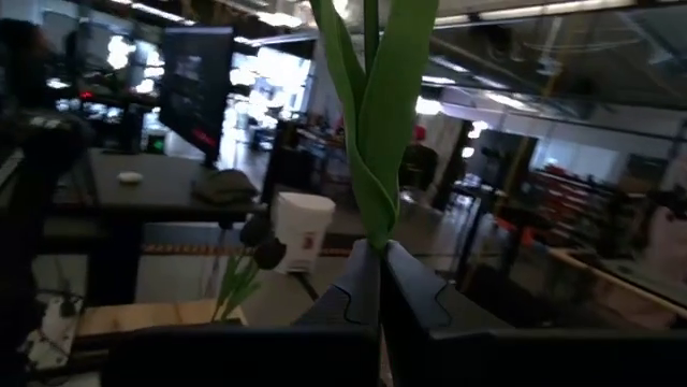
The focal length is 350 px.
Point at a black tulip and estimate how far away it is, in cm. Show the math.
Position in the image: (271, 252)
Edge pixels: (257, 265), (280, 242)
Span in pixels = √((280 - 257)² + (265 - 242)²) = 33 px
Actual span ≈ 4.5 cm
Depth = focal length · actual span / span in pixels = 350 · 4.5 / 33 = 47.7 cm
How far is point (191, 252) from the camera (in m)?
2.694
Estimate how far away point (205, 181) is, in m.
1.112
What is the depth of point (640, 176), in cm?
353.9
